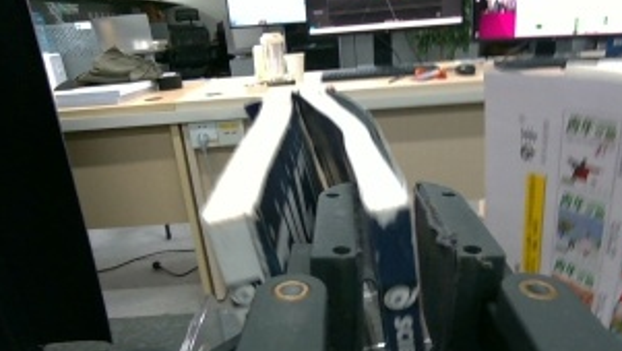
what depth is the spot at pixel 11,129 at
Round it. ~108 centimetres.
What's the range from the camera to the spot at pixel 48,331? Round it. ~128 centimetres.
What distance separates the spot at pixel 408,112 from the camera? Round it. ~139 centimetres.
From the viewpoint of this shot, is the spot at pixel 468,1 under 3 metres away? Yes.
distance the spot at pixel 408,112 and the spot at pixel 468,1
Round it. ~61 centimetres.
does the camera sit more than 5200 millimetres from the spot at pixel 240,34 No.
